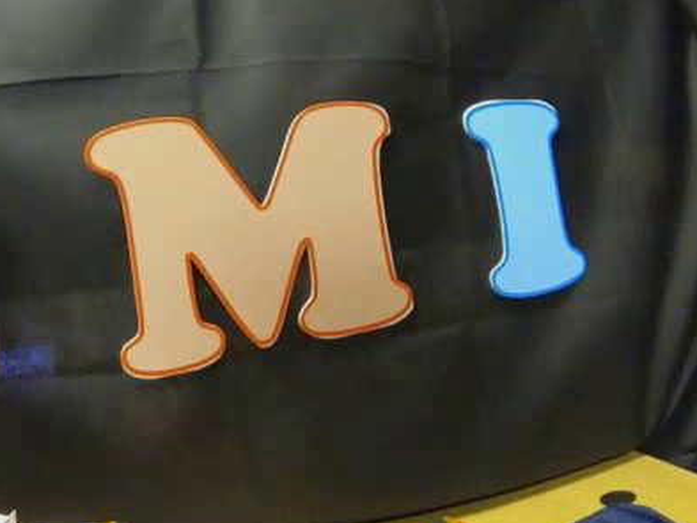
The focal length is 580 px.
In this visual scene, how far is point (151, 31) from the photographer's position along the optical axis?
619mm

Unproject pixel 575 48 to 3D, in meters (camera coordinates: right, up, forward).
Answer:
(0.359, 0.369, 0.772)

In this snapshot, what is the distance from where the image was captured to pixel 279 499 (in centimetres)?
68.3

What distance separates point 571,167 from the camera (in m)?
0.763

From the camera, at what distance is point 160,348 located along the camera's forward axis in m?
0.607

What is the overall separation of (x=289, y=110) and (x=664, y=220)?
59.3 cm

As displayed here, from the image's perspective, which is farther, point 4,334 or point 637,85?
point 637,85

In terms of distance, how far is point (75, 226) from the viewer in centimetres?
57.8

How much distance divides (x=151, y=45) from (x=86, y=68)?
87 mm

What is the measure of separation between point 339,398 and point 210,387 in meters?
0.161

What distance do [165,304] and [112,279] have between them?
69 mm

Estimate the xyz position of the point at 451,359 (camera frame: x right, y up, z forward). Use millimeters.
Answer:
(137, -144, 727)

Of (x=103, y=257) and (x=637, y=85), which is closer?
(x=103, y=257)

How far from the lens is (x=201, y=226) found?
609 mm

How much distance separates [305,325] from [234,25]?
435 millimetres

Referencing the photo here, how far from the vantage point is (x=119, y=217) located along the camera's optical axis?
0.590 metres

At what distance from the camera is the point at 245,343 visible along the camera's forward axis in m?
0.644

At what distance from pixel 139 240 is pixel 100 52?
27.2 centimetres

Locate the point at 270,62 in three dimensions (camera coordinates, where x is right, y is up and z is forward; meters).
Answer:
(-0.091, 0.279, 0.656)

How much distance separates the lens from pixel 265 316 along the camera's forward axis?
0.642 m
